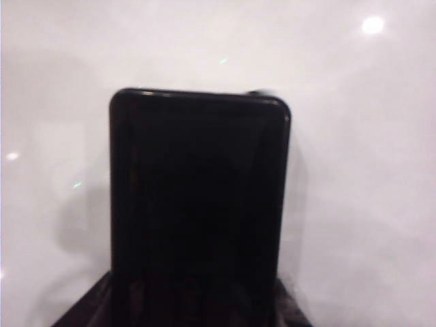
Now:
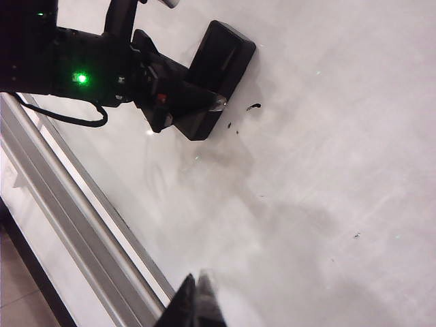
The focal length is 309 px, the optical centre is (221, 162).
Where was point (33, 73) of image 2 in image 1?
moved
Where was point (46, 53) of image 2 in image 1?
moved
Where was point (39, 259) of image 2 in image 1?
out of view
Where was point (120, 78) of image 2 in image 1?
moved
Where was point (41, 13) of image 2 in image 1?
moved
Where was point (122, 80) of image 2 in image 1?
moved
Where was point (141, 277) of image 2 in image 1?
out of view
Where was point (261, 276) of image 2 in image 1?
out of view
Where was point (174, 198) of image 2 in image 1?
out of view
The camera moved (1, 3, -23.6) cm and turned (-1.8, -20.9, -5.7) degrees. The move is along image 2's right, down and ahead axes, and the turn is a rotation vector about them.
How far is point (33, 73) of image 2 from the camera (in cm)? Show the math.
Match in image 1: it moved, so can't triangulate
Depth: about 23.0 cm
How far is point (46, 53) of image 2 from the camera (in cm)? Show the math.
Match in image 1: it moved, so can't triangulate
Depth: about 22.7 cm
